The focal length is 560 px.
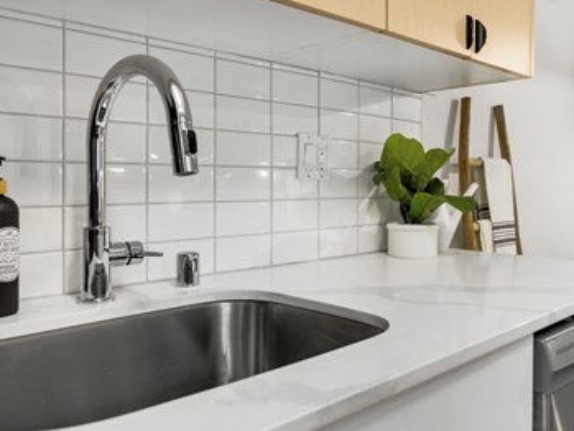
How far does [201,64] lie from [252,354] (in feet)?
2.10

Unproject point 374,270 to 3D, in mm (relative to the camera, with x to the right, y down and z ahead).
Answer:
(216, 136, 1362)

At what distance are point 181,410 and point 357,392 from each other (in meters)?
0.18

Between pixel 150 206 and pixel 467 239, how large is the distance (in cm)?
114

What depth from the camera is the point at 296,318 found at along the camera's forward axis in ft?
3.51

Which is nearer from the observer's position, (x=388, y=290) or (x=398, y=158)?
(x=388, y=290)

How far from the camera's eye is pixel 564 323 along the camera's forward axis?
1033 mm

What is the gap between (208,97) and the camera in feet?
4.16

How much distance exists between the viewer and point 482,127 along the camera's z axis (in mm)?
2175

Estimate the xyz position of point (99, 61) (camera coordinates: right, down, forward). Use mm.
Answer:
(-361, -297, 1103)

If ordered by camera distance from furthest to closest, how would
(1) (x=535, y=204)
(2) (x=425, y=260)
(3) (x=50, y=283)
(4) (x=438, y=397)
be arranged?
(1) (x=535, y=204)
(2) (x=425, y=260)
(3) (x=50, y=283)
(4) (x=438, y=397)

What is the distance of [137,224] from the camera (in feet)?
3.82

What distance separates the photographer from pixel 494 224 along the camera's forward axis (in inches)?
78.4

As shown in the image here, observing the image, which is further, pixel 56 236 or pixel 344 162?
pixel 344 162

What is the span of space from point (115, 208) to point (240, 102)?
1.30 feet

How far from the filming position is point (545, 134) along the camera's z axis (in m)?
2.57

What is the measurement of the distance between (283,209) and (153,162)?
39 centimetres

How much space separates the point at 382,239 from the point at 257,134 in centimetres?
58

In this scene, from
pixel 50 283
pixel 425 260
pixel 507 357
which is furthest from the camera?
pixel 425 260

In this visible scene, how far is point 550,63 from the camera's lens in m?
2.59

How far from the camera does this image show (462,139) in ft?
6.25

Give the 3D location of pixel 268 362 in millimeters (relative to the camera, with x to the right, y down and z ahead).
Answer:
(-35, 295, 1120)

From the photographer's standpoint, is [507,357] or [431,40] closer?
[507,357]
